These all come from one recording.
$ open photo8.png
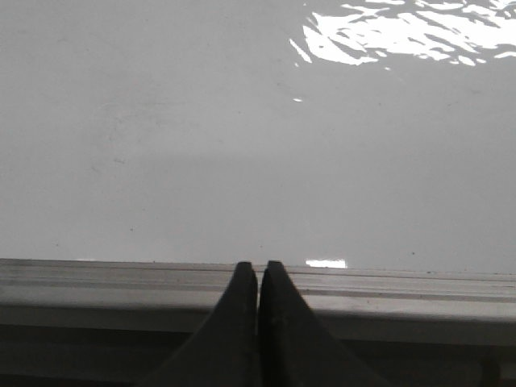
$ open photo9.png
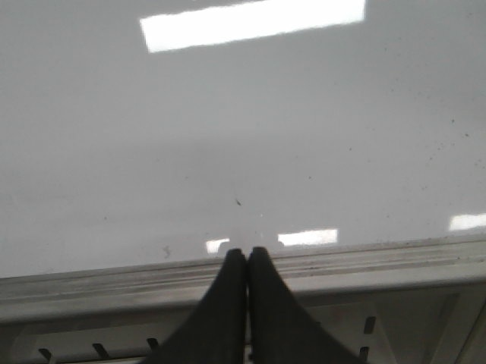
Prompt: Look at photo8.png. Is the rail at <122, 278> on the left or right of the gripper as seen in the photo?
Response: left

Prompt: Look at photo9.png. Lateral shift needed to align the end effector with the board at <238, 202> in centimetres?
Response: 0.4 cm left

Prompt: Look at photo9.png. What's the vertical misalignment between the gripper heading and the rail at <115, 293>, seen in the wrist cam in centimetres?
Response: 4.4 cm down

